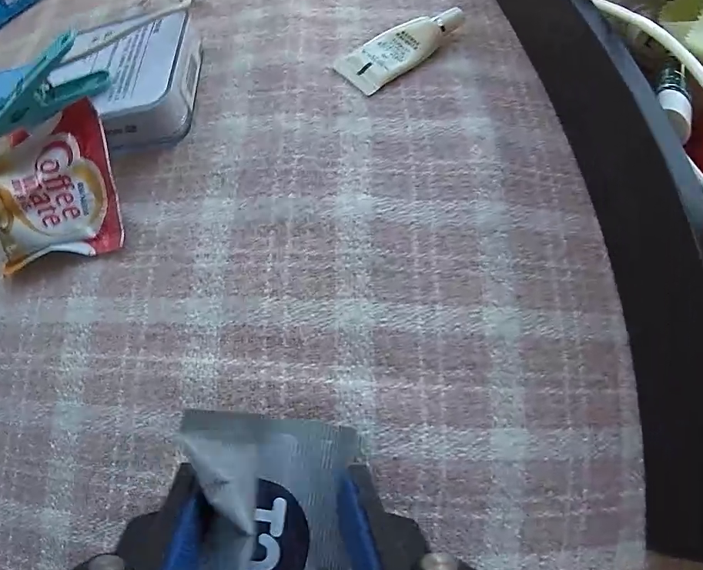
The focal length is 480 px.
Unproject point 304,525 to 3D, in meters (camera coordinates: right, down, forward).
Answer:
(-0.012, 0.067, 0.120)

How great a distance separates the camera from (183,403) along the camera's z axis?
0.144 metres

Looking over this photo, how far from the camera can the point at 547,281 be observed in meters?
0.160

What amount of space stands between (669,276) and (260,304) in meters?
0.135

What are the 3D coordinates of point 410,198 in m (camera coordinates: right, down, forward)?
(0.022, -0.032, 0.172)

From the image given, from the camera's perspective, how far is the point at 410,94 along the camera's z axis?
0.193 meters

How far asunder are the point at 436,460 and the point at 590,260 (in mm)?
94

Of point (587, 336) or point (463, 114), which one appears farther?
point (463, 114)

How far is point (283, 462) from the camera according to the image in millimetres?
125

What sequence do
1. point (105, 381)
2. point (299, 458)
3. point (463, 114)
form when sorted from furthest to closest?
point (463, 114)
point (105, 381)
point (299, 458)

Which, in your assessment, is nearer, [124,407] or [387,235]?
[124,407]

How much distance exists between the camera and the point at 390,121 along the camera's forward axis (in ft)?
0.614

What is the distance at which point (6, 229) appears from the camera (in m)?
0.153

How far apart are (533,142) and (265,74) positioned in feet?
0.394

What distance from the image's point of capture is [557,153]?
182mm

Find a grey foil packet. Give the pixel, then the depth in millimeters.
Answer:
(279, 534), 117 millimeters

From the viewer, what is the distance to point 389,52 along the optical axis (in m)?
0.204

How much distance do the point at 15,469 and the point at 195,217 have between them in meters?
0.119

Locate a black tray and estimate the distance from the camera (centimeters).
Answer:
[656, 226], 13.1 centimeters
